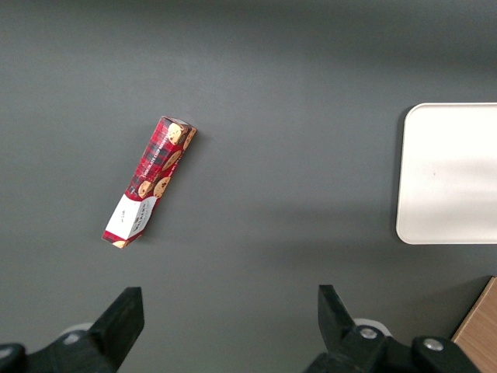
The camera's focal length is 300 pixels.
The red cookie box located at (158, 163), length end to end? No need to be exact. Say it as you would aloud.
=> Twenty-two centimetres
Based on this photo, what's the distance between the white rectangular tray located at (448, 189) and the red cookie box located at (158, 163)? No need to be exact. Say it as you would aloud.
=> Fifty-one centimetres
